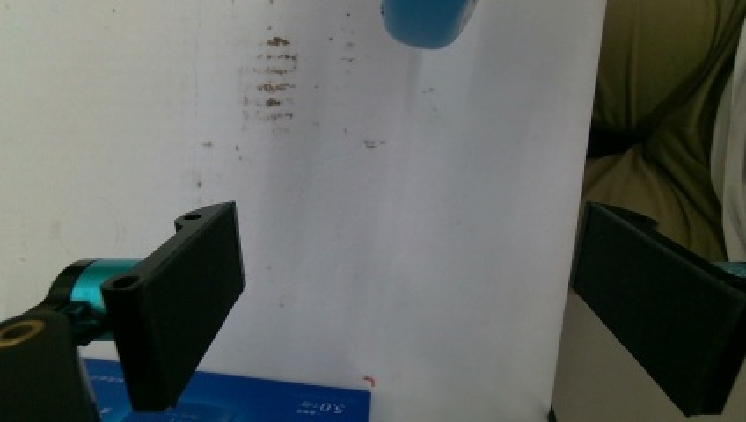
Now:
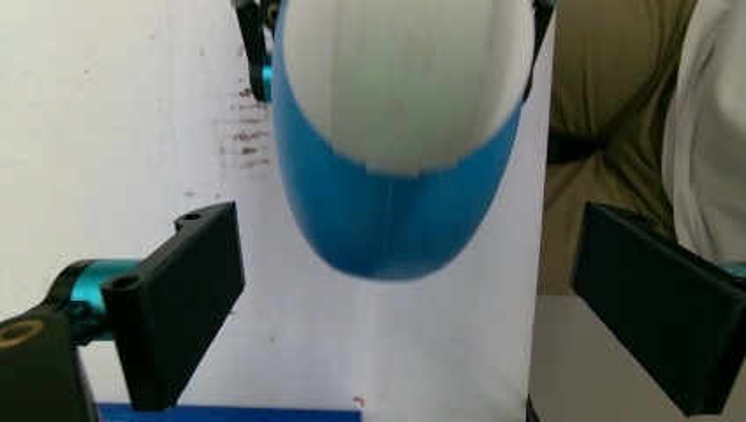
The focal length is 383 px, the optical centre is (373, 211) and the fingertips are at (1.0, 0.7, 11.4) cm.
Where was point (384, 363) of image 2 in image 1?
[398, 341]
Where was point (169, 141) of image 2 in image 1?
[192, 88]
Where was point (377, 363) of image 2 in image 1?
[391, 340]
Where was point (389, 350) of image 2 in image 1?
[405, 328]
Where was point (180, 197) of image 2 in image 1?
[198, 148]
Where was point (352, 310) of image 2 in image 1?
[368, 281]
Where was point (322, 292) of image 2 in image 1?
[338, 259]
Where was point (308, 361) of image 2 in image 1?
[318, 332]
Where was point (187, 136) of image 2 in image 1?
[211, 84]
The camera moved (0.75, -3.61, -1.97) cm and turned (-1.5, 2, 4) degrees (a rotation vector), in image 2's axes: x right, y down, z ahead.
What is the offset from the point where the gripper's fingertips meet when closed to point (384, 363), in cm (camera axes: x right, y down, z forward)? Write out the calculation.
Match in image 1: (398, 341)
Lens distortion: small
Without the rotation = (398, 341) rotated by (1.5, -2, -4) degrees = (393, 328)
Shift in y = 328 − 363 = -35 px
Pixels from centre = 328 − 211 = 117 px
Depth = (focal length × move down − pixels from centre × move ahead) / shift = (383 × (-3.61) − 117 × (-1.97)) / (-35) = (-1382.63 − (-230.49)) / (-35) = -1152.14 / (-35) = 32.9 cm
Right of the camera = (x − centre x) × depth / focal length = (384 − 373) × 32.9 / 383 = 0.9 cm
Down from the camera = (y − centre y) × depth / focal length = (363 − 211) × 32.9 / 383 = 13.1 cm
Offset = (right, down, depth) − fingertips = (0.9, 13.1, 32.9) − (1.0, 0.7, 11.4) = (-0.1, 12.4, 21.5) cm
Between the fingers? no
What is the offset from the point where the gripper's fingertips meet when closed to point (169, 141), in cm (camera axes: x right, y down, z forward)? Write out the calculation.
Match in image 1: (192, 88)
Lens distortion: small
Without the rotation = (192, 88) rotated by (1.5, -2, -4) degrees = (165, 88)
Shift in y = 88 − 141 = -53 px
Pixels from centre = 88 − 211 = -123 px
Depth = (focal length × move down − pixels from centre × move ahead) / shift = (383 × (-3.61) − (-123) × (-1.97)) / (-53) = (-1382.63 − 242.31) / (-53) = -1624.94 / (-53) = 30.7 cm
Right of the camera = (x − centre x) × depth / focal length = (169 − 373) × 30.7 / 383 = -16.4 cm
Down from the camera = (y − centre y) × depth / focal length = (141 − 211) × 30.7 / 383 = -5.6 cm
Offset = (right, down, depth) − fingertips = (-16.4, -5.6, 30.7) − (1.0, 0.7, 11.4) = (-17.4, -6.3, 19.3) cm
Between the fingers? no
